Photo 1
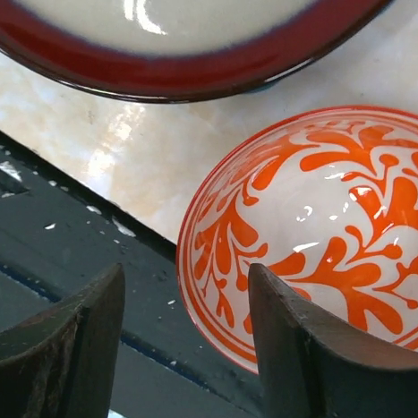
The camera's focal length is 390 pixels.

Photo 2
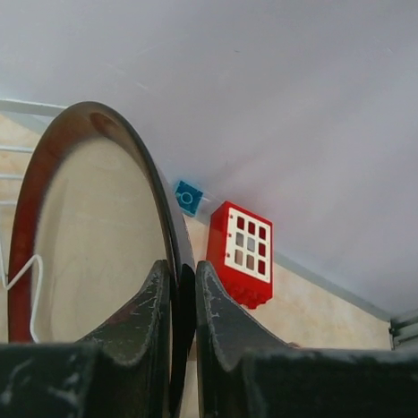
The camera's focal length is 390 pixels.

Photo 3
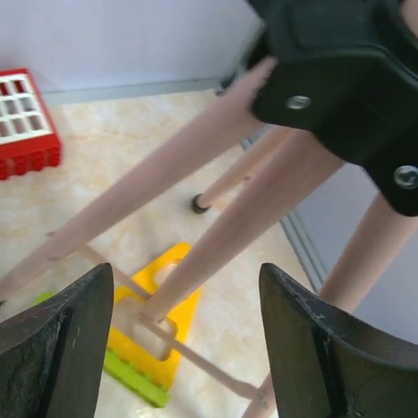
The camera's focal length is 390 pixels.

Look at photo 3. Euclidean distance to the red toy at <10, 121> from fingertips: 282 mm
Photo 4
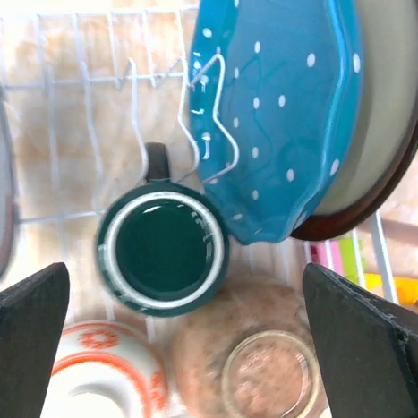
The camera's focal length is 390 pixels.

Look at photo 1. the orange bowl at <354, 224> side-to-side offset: 72 mm to the right
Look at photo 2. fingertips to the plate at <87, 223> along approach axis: 65 mm
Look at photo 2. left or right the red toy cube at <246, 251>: Right
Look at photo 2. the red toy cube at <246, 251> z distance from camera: 399 mm
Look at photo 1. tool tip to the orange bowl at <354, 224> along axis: 24 mm
